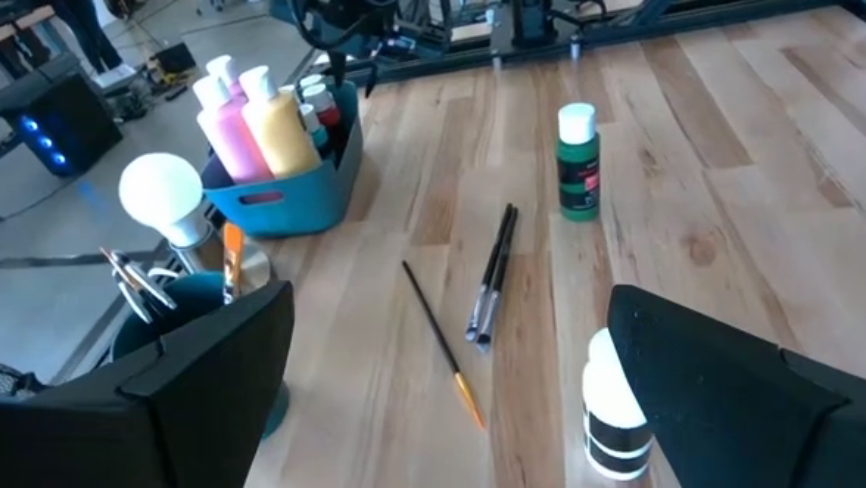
Query: If the green bottle at (578, 161) and the white-capped bottle at (614, 403) swapped places, would the green bottle at (578, 161) end up closer to the camera than it is now?
Result: yes
Query: To open up the sideways distance to the green bottle at (578, 161), should the arm shift left or right as seen by the wrist camera?
Result: left
Query: If the robot kept only the right half of the image, would the white-capped bottle at (614, 403) still be visible?
Result: yes
Query: If the hand sits mid-frame, which side of it, left or right, has more room to spare because of the white-capped bottle at (614, 403)?
Result: left
